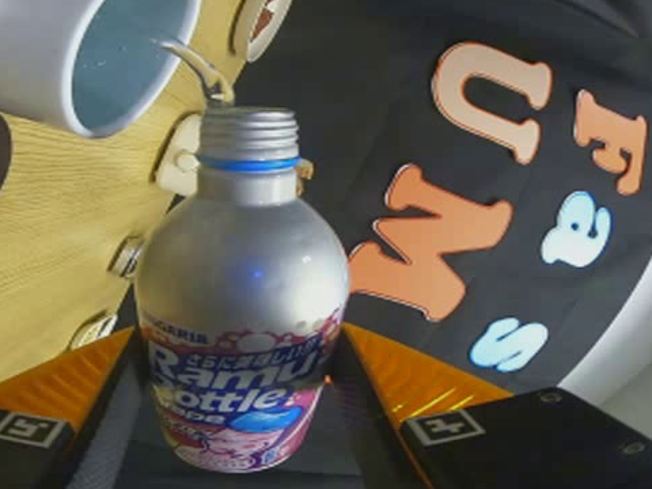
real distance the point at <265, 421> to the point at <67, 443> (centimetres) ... 7.2
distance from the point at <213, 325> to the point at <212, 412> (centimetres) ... 4.2
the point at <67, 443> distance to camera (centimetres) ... 7.1
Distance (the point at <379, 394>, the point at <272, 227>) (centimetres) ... 5.9
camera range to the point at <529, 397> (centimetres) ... 9.5
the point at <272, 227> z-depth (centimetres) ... 11.4
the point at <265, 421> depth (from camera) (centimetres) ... 13.3
